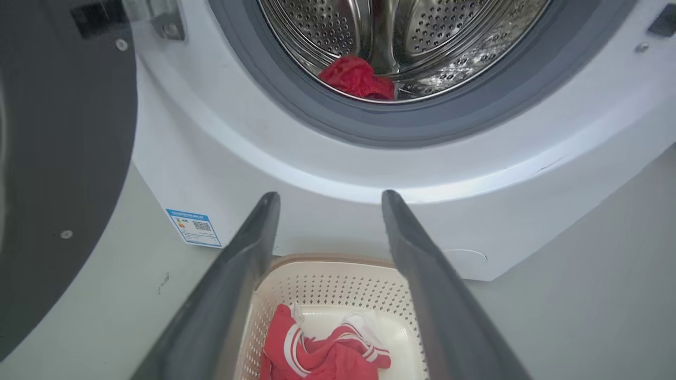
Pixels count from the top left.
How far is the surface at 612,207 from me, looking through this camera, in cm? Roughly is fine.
72 centimeters.

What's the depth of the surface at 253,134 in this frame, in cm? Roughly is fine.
31 centimeters.

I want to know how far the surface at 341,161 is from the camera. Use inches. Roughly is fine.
13 inches.

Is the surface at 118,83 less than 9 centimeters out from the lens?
No.

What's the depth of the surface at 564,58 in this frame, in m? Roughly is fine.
0.22 meters.

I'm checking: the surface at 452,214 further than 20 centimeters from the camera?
Yes.

